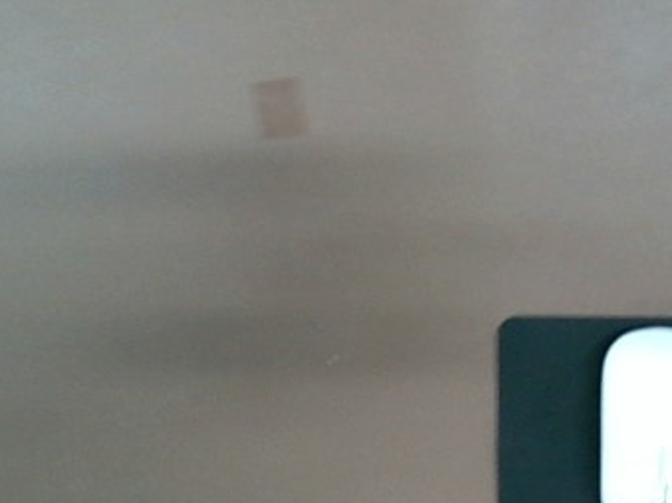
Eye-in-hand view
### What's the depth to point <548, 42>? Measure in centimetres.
Depth: 36.7 centimetres.

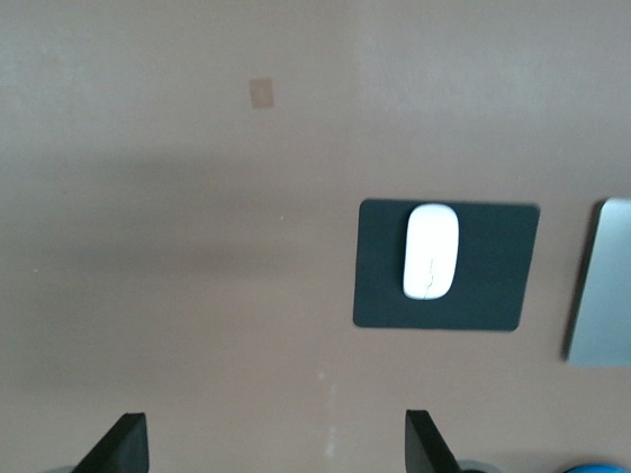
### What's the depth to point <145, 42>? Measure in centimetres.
Depth: 45.6 centimetres.

